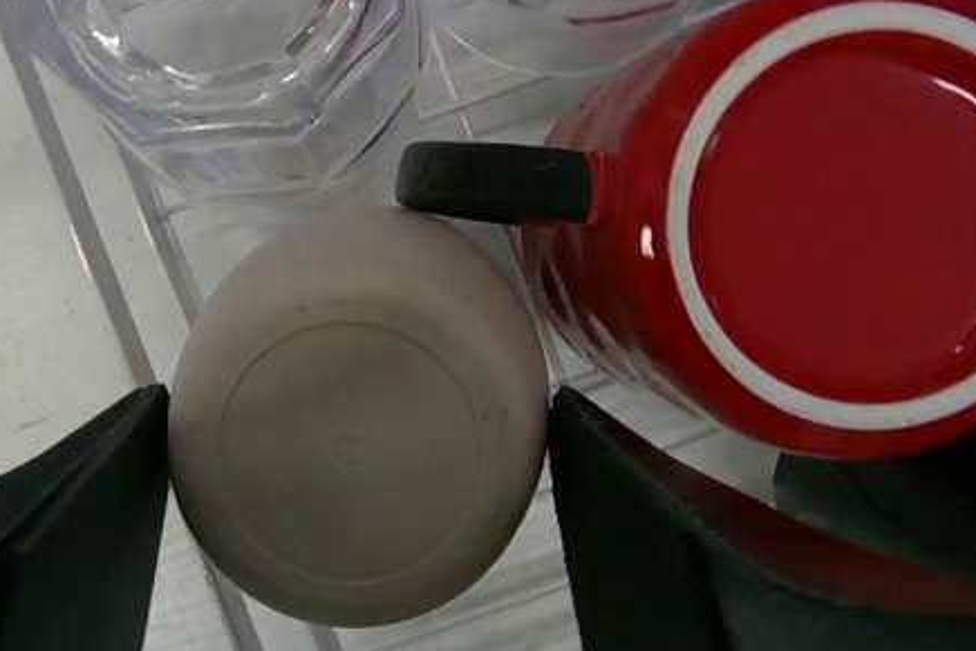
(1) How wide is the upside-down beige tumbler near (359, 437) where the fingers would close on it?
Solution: A grasp on the upside-down beige tumbler near (359, 437) requires a jaw opening of about 5.6 cm.
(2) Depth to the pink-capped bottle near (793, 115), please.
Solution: I can't tell, because I don't see any pink-capped bottle.
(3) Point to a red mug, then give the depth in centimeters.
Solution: (851, 211), 14.2 cm
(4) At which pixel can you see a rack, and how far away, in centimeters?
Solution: (155, 238), 27.4 cm
